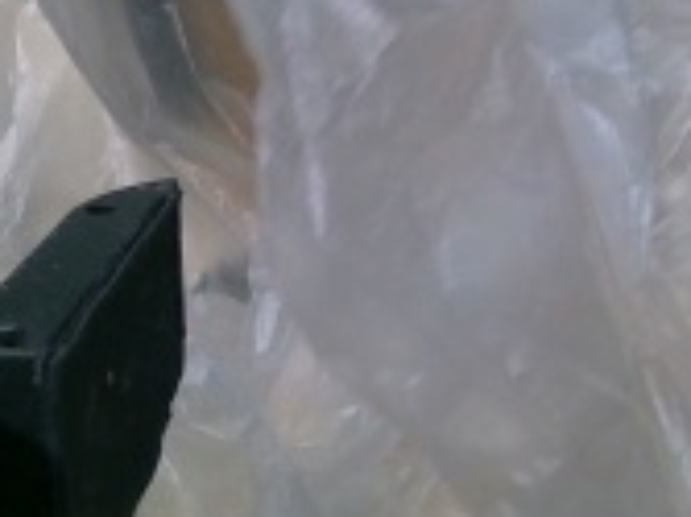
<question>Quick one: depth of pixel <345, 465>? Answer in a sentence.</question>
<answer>From the lens, pixel <345, 465> is about 18.9 cm away.</answer>
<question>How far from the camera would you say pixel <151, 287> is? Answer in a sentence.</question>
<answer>The depth of pixel <151, 287> is 8.9 cm.</answer>
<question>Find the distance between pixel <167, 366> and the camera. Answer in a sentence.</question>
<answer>Relative to the camera, pixel <167, 366> sits at a depth of 9.5 cm.</answer>
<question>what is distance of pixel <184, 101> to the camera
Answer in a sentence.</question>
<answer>From the viewpoint of this photo, pixel <184, 101> is 20.7 cm away.</answer>
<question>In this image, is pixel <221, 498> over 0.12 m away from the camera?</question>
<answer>yes</answer>
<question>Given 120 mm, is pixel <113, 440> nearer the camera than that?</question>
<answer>yes</answer>
